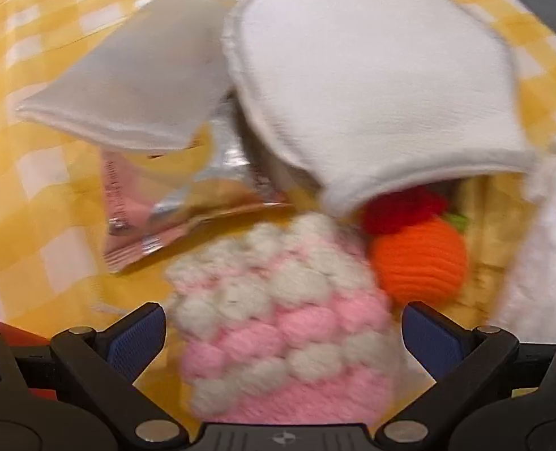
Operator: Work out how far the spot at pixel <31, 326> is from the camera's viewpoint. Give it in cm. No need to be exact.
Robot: 18 centimeters.
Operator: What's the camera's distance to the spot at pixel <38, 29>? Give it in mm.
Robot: 248 millimeters.
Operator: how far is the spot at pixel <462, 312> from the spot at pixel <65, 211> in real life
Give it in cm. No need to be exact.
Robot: 20 centimeters.
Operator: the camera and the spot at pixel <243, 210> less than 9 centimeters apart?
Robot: No.
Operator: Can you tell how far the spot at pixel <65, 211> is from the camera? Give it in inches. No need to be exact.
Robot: 8 inches.
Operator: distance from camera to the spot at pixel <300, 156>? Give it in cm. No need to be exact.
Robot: 15 centimeters.
